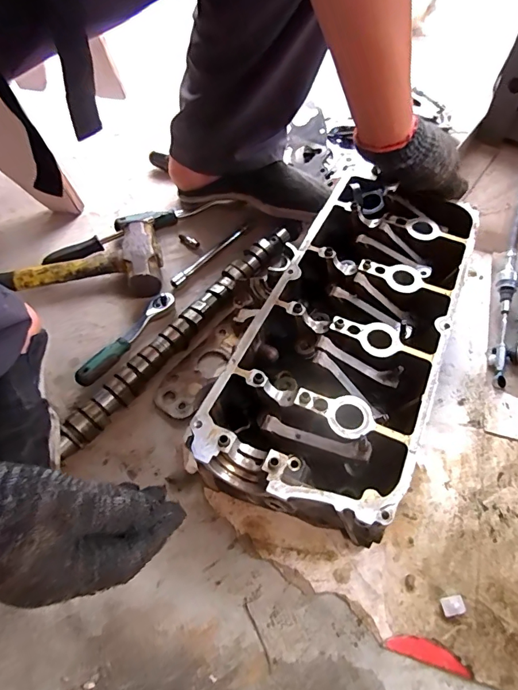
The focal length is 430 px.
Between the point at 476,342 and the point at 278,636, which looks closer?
the point at 278,636

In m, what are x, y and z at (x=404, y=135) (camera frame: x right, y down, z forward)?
(0.150, -0.214, 0.430)

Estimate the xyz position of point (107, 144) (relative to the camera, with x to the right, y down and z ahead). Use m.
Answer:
(-0.265, -0.354, 0.776)

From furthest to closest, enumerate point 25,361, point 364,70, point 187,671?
point 25,361
point 364,70
point 187,671

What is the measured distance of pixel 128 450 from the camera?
1.470ft

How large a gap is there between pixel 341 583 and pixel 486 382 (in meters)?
0.281

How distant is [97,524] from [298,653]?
214mm

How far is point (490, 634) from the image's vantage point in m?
0.351

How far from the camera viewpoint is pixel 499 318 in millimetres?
528

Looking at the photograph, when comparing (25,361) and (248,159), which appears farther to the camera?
(248,159)

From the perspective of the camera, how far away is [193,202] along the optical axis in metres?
0.666

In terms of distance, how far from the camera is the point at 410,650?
1.135 ft

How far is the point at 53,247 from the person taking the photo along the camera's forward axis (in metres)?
0.657

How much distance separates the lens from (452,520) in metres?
0.405

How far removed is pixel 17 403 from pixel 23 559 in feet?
0.653

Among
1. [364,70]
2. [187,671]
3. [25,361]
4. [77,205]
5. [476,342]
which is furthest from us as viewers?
[77,205]

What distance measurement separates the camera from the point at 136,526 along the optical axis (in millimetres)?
287

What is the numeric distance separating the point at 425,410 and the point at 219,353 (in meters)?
0.256

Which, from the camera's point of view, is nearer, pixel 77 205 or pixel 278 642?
pixel 278 642

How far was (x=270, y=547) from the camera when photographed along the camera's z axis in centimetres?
39.3

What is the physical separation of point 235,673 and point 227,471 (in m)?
0.168

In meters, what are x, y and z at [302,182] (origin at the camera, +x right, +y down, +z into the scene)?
(0.062, -0.225, 0.592)
